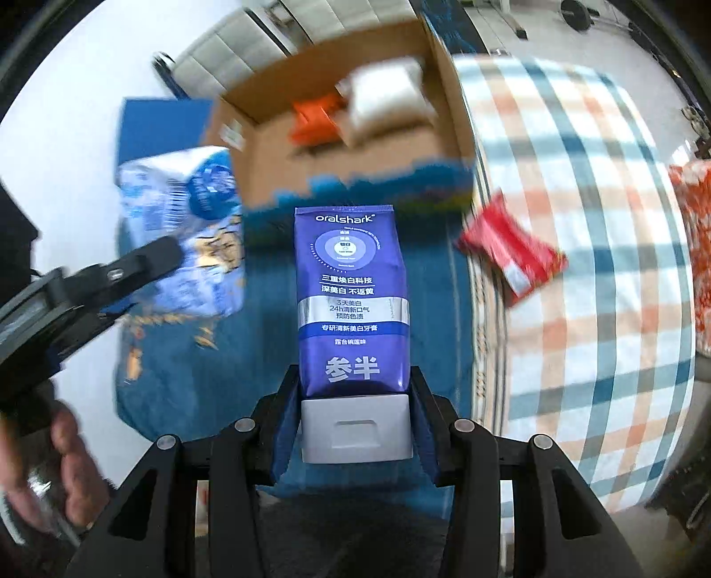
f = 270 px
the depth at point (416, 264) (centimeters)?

approximately 31.0 centimeters

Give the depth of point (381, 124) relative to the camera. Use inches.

approximately 11.5 inches

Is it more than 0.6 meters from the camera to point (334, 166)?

no

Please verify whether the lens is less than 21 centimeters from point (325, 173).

no

